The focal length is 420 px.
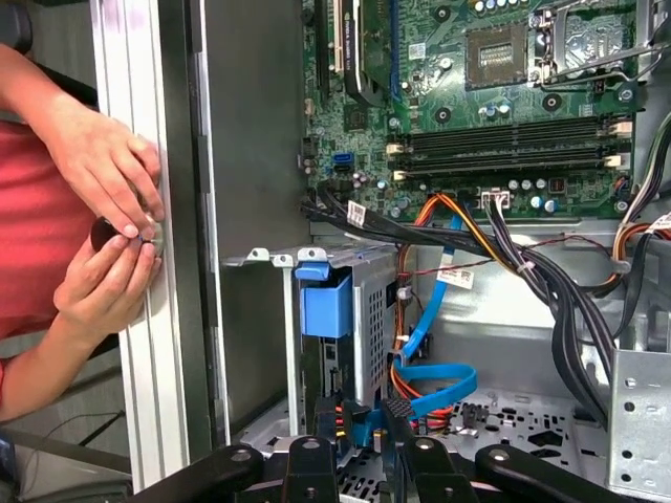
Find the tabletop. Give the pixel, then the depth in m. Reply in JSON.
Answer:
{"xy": [143, 346], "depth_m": 0.517}

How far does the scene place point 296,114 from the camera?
0.357 metres

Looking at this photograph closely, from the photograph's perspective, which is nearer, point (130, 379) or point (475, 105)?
point (475, 105)

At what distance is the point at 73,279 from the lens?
43.3cm

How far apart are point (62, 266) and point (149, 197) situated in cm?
28.1

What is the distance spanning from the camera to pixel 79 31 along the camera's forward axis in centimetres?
172.9

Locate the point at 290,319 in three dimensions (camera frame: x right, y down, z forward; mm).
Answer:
(-24, 35, 235)

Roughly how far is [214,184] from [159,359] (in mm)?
352

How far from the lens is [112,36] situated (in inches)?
18.99

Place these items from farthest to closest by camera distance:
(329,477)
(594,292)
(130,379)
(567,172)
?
(130,379), (567,172), (594,292), (329,477)

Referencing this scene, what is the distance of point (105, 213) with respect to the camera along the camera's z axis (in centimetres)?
41.9

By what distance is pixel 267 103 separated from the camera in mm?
309

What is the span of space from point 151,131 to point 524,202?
0.400 m

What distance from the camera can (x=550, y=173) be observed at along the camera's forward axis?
0.293 m

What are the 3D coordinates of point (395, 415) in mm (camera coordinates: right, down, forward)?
(21, 54, 142)

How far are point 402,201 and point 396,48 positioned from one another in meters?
0.120

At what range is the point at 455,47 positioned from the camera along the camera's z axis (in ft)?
1.024

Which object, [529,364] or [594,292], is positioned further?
[529,364]
